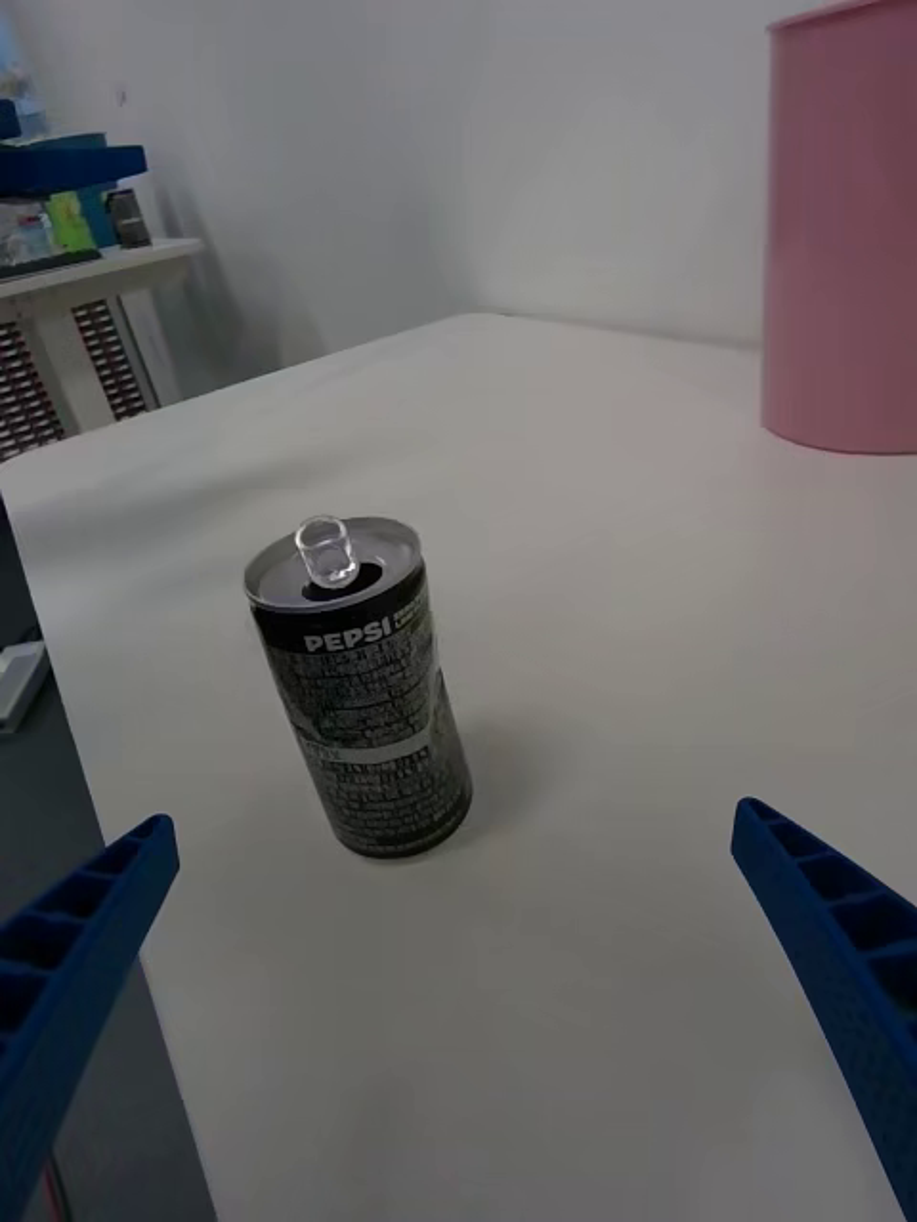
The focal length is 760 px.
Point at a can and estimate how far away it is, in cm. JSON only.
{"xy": [363, 690], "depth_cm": 20.8}
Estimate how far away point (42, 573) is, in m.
0.505
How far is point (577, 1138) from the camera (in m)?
0.171
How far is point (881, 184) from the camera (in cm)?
37.3
